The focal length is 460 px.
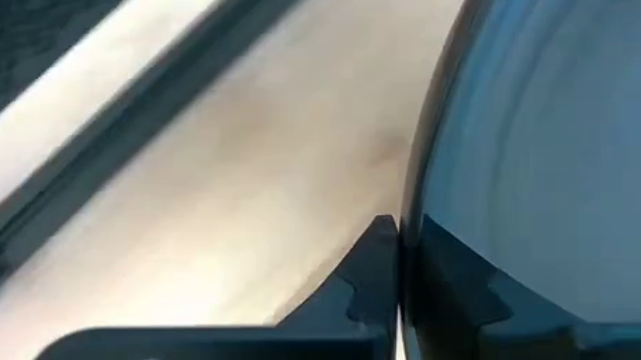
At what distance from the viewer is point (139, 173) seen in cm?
19.7

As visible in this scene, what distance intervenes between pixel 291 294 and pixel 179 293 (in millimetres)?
50

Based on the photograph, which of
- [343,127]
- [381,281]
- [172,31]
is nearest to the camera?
[381,281]

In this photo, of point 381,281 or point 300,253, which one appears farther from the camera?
point 300,253

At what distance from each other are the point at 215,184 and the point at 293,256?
0.159ft

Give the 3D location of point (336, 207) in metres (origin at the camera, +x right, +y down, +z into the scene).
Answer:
(0.008, 0.013, 0.216)

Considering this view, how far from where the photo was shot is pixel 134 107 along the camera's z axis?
0.601ft

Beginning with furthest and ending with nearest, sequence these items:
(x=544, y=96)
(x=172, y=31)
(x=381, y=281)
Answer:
(x=172, y=31), (x=544, y=96), (x=381, y=281)

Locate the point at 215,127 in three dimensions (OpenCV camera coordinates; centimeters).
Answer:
(-4.5, -2.3, 20.0)

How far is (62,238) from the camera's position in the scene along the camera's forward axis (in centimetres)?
19.6

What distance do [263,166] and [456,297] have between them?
0.488ft

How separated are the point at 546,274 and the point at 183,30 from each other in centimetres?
15.6

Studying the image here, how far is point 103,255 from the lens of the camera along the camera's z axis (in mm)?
200

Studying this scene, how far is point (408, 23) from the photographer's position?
208 millimetres

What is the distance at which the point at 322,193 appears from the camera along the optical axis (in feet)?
0.70

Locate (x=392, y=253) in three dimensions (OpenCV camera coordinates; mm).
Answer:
(13, 13, 83)

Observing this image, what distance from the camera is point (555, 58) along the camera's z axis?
10.3cm

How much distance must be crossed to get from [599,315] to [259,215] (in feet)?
0.45

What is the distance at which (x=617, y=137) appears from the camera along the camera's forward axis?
0.11 metres

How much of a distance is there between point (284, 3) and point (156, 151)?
0.272 ft

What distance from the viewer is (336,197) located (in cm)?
21.5

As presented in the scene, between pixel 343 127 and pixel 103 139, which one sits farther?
pixel 343 127

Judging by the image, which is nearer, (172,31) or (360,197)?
(172,31)
